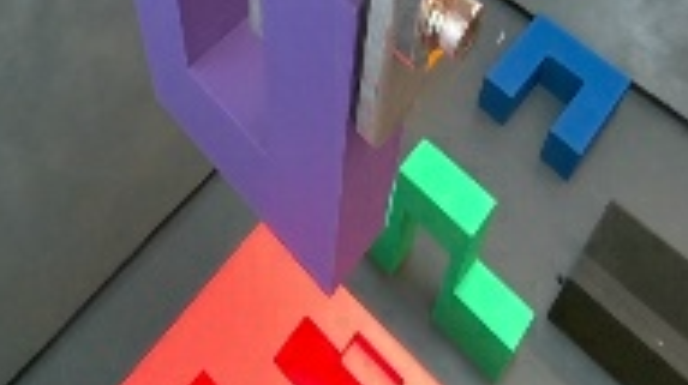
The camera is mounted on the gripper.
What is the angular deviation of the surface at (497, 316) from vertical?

~89°

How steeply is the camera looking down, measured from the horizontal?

~54°

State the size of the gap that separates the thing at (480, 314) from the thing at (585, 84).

~14 cm

